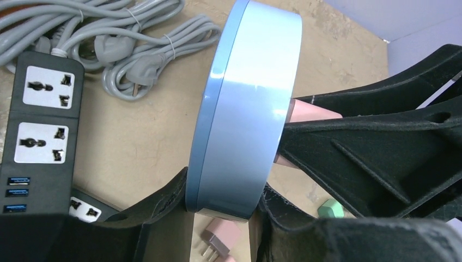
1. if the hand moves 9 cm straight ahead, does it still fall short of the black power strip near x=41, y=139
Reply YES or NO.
NO
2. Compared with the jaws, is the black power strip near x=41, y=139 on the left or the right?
left
